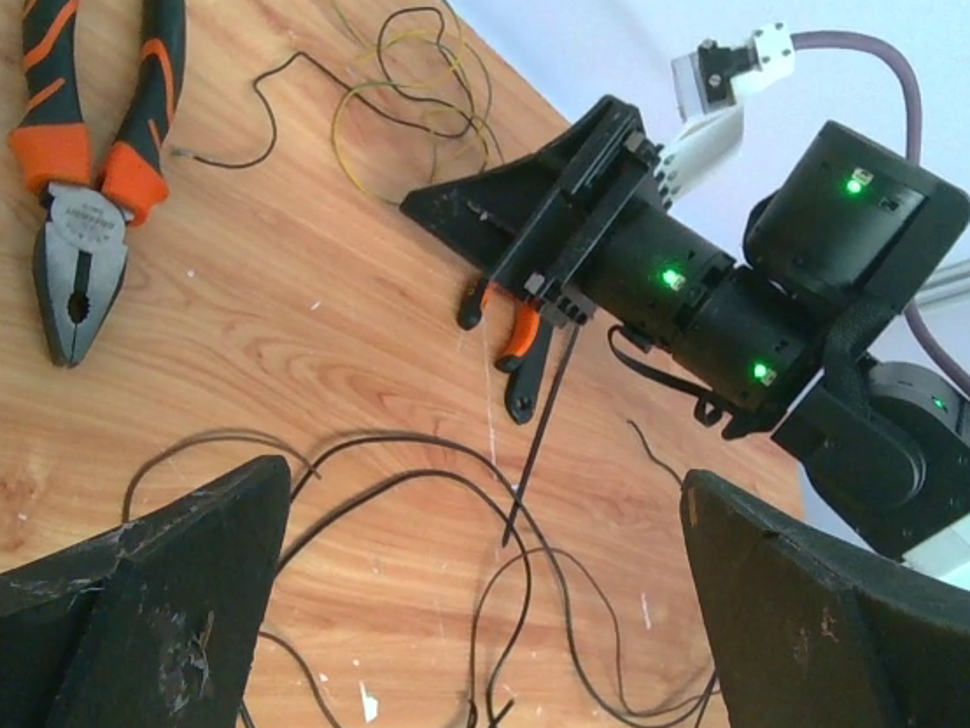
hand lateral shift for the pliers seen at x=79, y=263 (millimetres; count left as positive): +150
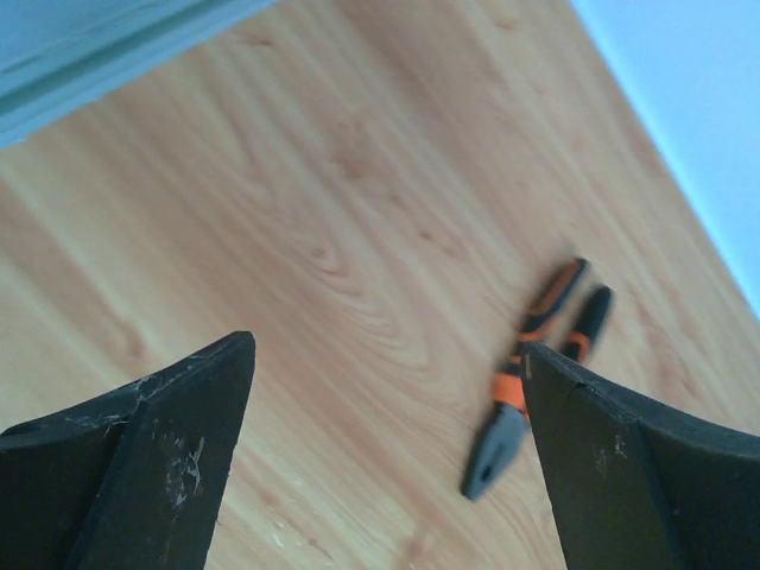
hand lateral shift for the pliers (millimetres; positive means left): -77
